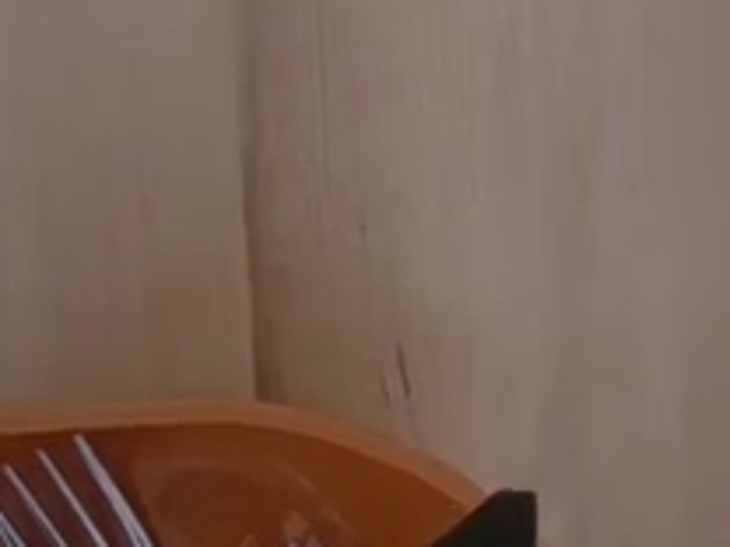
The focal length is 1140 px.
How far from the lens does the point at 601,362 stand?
25.5 cm

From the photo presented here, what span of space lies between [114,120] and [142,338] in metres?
0.04

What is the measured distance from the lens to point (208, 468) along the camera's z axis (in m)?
0.24

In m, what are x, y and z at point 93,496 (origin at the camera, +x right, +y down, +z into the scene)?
(-0.053, 0.045, 0.239)

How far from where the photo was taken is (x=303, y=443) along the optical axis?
236mm

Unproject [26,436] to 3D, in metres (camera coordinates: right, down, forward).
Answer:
(-0.065, 0.033, 0.236)

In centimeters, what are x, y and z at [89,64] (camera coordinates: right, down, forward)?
(-5.4, -4.1, 24.5)

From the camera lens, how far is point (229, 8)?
0.25m

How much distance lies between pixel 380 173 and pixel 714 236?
7.8 centimetres

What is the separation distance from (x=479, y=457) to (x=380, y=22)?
9.7 centimetres

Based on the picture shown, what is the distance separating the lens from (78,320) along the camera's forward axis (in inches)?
9.66

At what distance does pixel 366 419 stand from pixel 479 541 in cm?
16.0

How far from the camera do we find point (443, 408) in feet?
0.83

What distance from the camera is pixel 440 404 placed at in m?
0.25

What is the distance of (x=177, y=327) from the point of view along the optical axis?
0.25 meters

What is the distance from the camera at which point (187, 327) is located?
0.25 metres

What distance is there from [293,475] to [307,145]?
2.73 inches

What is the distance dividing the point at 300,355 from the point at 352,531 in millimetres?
39
